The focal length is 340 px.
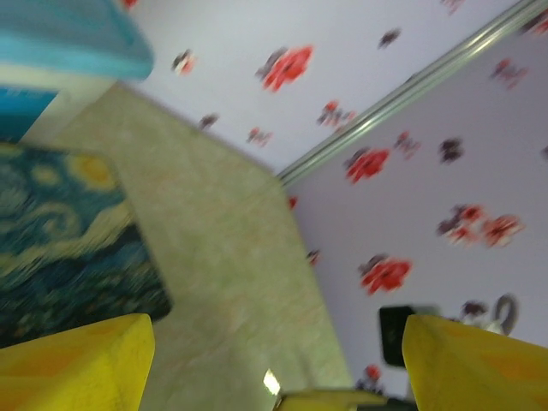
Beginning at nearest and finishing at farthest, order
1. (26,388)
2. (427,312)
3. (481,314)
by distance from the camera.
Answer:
(26,388)
(427,312)
(481,314)

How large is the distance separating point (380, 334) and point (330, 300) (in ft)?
1.90

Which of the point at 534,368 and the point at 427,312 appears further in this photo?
the point at 427,312

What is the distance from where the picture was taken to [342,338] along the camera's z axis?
76.7cm

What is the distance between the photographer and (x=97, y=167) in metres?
0.33

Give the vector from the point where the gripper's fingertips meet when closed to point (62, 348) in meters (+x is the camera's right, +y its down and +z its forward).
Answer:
(-0.046, 0.000, -0.025)

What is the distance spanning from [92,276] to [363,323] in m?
0.63

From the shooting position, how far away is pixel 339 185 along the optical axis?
2.889ft

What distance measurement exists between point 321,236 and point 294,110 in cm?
32.5

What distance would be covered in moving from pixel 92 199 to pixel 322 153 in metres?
0.69

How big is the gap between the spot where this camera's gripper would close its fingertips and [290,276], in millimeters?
610

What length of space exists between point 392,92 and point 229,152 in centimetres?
42.7

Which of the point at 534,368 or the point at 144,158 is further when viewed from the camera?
the point at 144,158

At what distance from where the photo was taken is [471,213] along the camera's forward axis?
0.68 m

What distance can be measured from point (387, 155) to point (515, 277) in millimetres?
369

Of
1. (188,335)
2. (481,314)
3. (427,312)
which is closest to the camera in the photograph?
(427,312)

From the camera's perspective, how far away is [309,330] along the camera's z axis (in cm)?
64.4

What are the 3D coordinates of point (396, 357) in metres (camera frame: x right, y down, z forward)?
(0.086, 0.106, 0.233)

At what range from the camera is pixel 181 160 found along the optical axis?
1.984 ft

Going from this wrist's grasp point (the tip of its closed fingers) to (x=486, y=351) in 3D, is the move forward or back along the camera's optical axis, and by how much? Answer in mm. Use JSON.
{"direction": "back", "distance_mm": 26}

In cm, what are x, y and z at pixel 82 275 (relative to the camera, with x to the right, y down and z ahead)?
(-15.0, 5.5, 26.1)

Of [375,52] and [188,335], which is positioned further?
[375,52]

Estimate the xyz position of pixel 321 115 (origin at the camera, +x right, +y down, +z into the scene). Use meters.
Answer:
(0.116, -0.219, 0.819)

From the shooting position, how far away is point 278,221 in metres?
0.79

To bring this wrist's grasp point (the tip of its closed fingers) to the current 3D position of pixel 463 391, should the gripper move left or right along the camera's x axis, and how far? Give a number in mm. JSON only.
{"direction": "right", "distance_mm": 37}

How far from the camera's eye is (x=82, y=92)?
315 mm

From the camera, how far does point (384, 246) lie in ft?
2.53
